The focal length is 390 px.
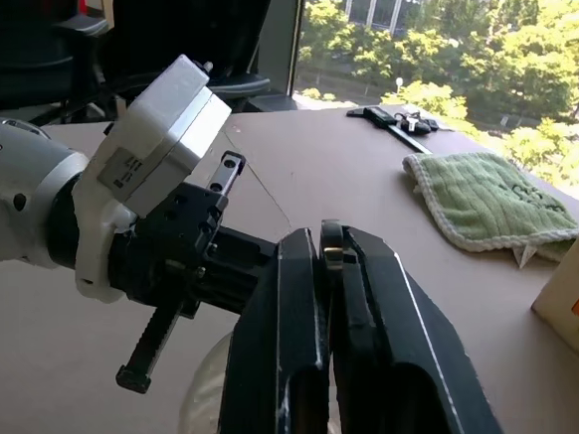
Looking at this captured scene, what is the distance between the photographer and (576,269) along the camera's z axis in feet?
0.951

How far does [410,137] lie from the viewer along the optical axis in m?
0.581

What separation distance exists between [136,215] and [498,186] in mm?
403

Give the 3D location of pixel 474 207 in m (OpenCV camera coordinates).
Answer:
(0.192, -0.010, 0.410)

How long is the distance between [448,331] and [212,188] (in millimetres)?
144

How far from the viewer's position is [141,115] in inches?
4.75

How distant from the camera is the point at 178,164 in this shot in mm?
129

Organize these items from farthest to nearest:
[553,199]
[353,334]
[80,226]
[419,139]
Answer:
1. [419,139]
2. [553,199]
3. [80,226]
4. [353,334]

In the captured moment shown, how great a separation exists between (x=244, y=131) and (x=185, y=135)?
427mm

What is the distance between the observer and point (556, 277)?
30.6 cm

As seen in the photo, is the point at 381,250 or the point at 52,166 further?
the point at 52,166

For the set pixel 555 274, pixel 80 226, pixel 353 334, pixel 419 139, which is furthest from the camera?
pixel 419 139

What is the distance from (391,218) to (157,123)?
33.0 centimetres

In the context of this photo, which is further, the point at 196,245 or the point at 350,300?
the point at 196,245

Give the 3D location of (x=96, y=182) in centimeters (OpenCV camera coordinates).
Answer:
(-6.9, -1.2, 14.0)

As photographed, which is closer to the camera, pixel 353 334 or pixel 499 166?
pixel 353 334

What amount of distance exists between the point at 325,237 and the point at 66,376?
220 millimetres

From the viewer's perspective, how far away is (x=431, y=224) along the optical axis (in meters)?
0.416

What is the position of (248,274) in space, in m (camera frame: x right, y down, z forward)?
(-0.017, 0.024, 0.164)

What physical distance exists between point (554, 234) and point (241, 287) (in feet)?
1.136

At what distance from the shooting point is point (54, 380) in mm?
226

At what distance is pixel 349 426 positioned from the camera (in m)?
0.064

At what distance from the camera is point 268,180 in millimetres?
438
